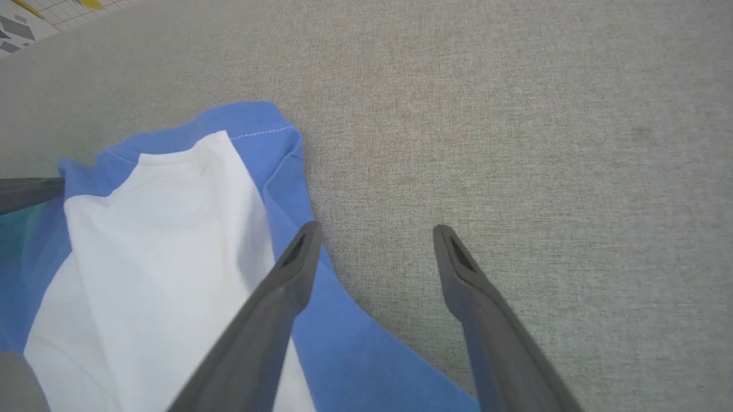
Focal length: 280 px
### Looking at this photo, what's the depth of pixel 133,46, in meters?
I'd say 0.270 m.

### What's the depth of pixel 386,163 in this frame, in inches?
6.4 in, roughly.

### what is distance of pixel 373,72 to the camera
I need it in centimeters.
Close to 18.6 cm.

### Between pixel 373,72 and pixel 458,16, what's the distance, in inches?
Roughly 2.7 in.

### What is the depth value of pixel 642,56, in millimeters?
Its depth is about 153 mm.

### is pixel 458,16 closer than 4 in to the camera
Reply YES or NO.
NO

